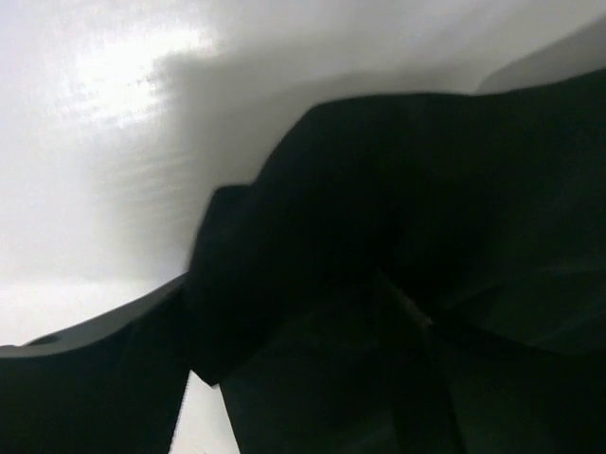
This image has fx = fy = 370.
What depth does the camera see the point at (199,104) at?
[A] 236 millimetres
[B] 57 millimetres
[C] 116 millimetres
C
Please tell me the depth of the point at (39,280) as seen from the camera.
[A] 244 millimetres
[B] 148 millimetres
B
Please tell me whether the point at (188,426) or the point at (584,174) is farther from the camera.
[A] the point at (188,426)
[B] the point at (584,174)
A
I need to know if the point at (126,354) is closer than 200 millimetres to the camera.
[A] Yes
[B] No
A
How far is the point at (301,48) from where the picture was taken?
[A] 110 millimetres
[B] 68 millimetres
A
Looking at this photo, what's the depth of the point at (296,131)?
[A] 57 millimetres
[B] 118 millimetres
B
